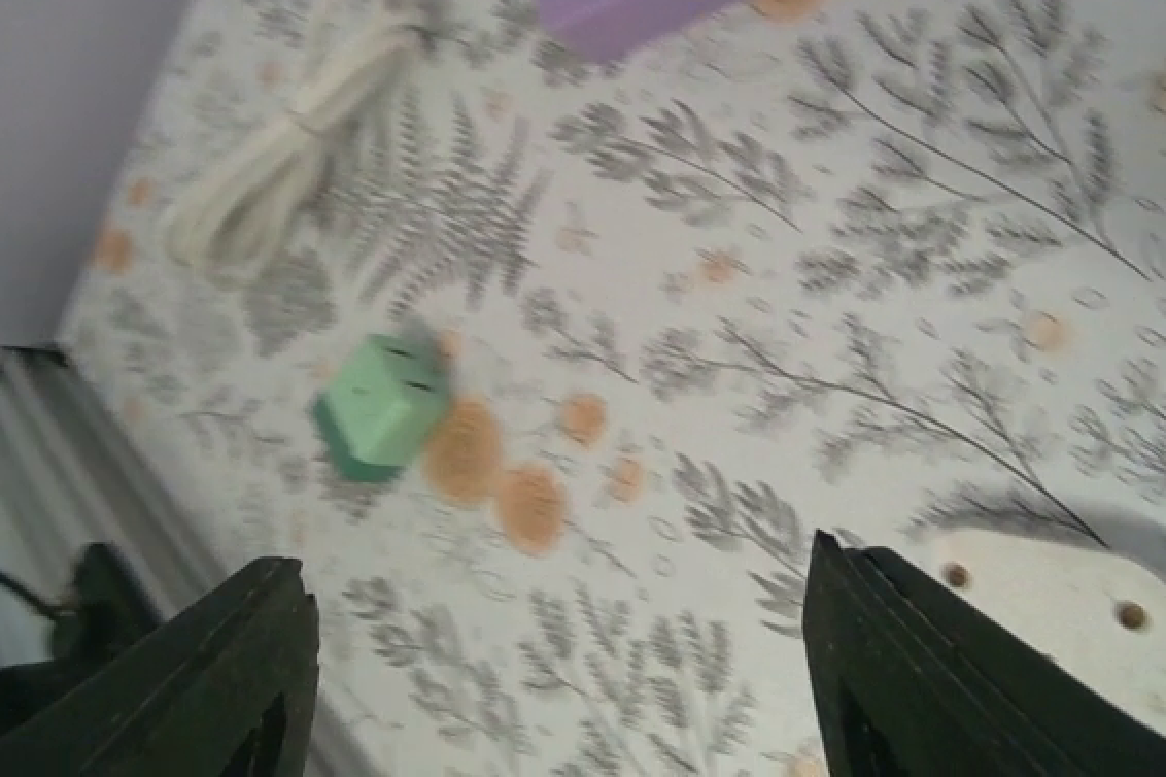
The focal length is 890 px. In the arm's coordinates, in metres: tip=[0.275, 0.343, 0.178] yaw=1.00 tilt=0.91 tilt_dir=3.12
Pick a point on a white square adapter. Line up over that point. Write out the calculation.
White square adapter: at (1053, 602)
Going straight down, the gripper lands at: (956, 575)
Gap right in the picture ≈ 0.024 m
Gap up in the picture ≈ -0.006 m
Picture right, in the arm's axes = (cos(yaw), sin(yaw)) = (cos(1.00), sin(1.00)) = (0.540, 0.841)
Picture up, in the arm's axes = (-sin(yaw), cos(yaw)) = (-0.841, 0.540)
Move = gap right × picture right + gap up × picture up = 0.024 × (0.540, 0.841) + (-0.006) × (-0.841, 0.540) = (0.018, 0.017) m
Target = tip + move = (0.275, 0.343) + (0.018, 0.017) = (0.293, 0.360) m
Length of the move = √(0.018² + 0.017²) = 0.025 m
Lined up to begin with (within 0.02 m)? 0.025 ≥ 0.02, so no
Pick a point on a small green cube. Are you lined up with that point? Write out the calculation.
Small green cube: at (384, 402)
Going straight down, the gripper lands at: (956, 575)
Gap right in the picture ≈ -0.190 m
Gap up in the picture ≈ 0.060 m
Picture right, in the arm's axes = (cos(yaw), sin(yaw)) = (cos(1.00), sin(1.00)) = (0.540, 0.841)
Picture up, in the arm's axes = (-sin(yaw), cos(yaw)) = (-0.841, 0.540)
Move = gap right × picture right + gap up × picture up = -0.190 × (0.540, 0.841) + 0.060 × (-0.841, 0.540) = (-0.153, -0.127) m
Target = tip + move = (0.275, 0.343) + (-0.153, -0.127) = (0.122, 0.216) m
Length of the move = √((-0.153)² + (-0.127)²) = 0.199 m
Lined up (within 0.02 m)? 0.199 ≥ 0.02, so no
